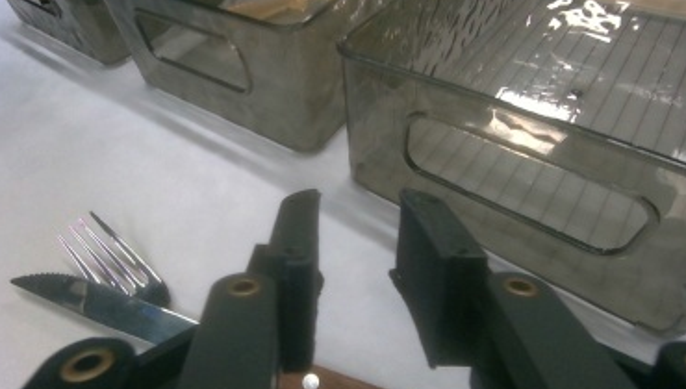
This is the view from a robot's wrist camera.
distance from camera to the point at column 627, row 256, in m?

approx. 0.135 meters

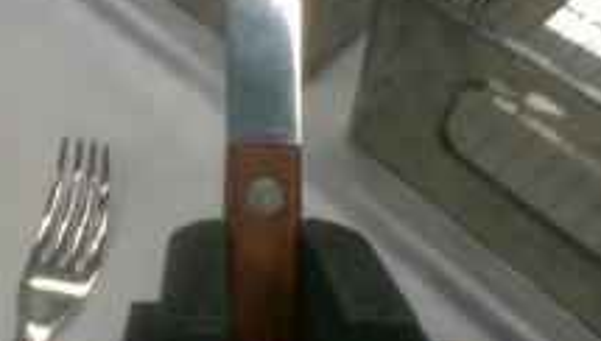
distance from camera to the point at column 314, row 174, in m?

approx. 0.218 meters

